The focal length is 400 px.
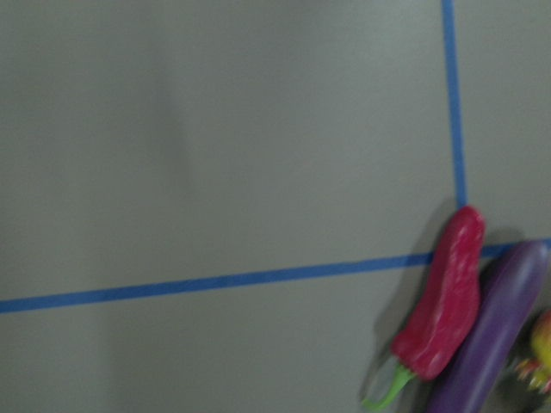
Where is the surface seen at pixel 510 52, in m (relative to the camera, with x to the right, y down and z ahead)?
(0.197, -0.131, 0.332)

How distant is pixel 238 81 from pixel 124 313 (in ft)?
0.672

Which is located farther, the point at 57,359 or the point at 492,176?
the point at 492,176

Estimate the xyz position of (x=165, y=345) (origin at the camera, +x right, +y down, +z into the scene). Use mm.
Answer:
(-88, 110, 321)

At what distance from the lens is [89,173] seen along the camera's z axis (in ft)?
1.013

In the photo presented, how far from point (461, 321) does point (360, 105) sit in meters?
0.190

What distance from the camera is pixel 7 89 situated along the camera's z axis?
301 millimetres

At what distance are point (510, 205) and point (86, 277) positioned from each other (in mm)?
354

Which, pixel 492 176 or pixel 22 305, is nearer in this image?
pixel 22 305

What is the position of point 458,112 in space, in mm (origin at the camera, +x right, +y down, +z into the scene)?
(152, -80, 331)

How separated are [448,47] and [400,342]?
0.244 meters

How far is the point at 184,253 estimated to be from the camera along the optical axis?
0.318 metres

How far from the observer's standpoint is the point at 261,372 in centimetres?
32.9

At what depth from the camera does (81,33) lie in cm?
30.3

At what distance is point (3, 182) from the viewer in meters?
0.304

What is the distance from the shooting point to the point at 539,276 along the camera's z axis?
313 millimetres

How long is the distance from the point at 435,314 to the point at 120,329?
0.821 ft

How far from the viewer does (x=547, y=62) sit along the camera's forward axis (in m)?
0.335

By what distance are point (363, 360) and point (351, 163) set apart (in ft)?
0.544

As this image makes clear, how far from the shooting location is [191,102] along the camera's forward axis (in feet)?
1.026
